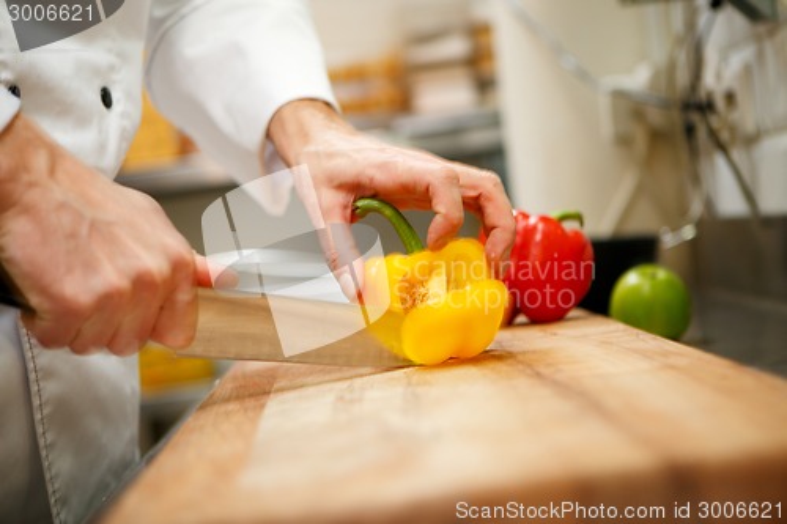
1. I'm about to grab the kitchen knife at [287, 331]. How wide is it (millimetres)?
41 millimetres
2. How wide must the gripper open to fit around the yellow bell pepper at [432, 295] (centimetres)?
9.9 centimetres
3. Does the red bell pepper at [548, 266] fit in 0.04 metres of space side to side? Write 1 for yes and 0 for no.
0
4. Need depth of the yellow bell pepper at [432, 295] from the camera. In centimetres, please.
89.0 centimetres
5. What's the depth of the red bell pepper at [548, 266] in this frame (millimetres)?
1056 millimetres
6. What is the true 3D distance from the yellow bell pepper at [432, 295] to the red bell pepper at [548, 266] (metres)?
0.198 metres
